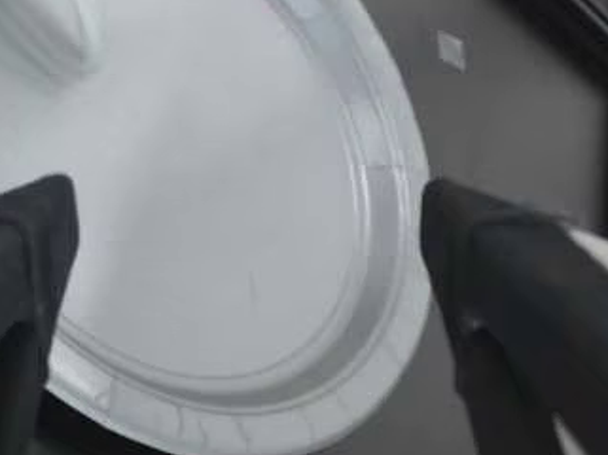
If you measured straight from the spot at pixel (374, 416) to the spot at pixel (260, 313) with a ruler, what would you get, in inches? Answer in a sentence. In the real scene, the spot at pixel (374, 416) and the spot at pixel (260, 313) are separated by 2.5 in, point to point.
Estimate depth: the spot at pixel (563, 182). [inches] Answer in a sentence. The spot at pixel (563, 182) sits 25.2 in from the camera.
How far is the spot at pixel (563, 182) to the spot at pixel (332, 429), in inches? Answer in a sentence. As the crow flies, the spot at pixel (563, 182) to the spot at pixel (332, 429) is 10.3 in.
